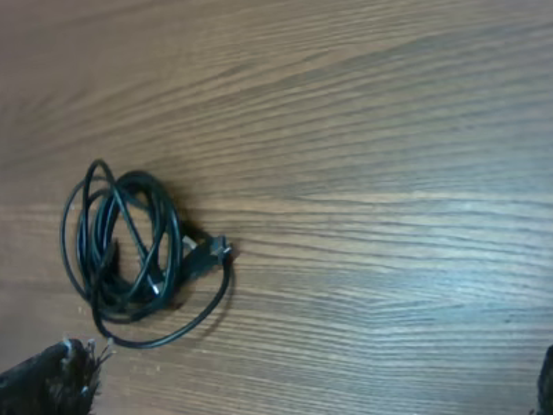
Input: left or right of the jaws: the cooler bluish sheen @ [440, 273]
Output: Looks like right.
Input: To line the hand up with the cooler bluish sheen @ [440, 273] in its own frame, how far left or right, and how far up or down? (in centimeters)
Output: It's 7.4 cm right and 9.0 cm down in the gripper's frame.
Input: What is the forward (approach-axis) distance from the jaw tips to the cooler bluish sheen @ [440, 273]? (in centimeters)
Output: 17.1 cm forward.
